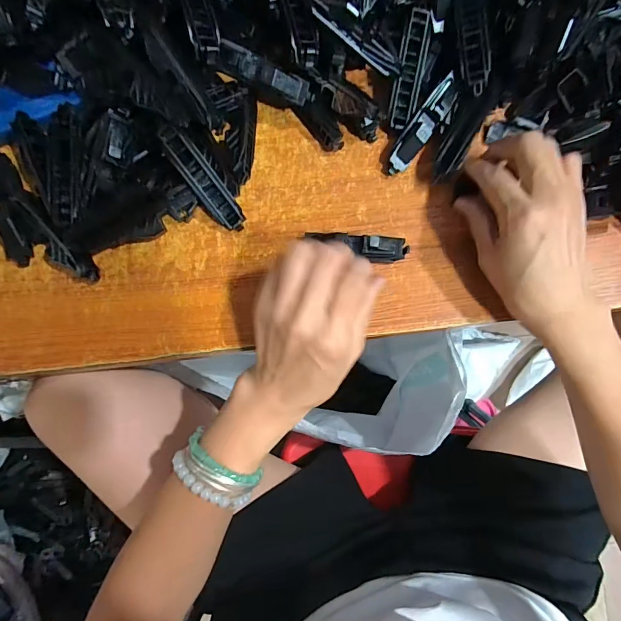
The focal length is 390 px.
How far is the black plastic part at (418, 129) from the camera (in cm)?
28.4
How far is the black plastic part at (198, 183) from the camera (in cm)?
27.2
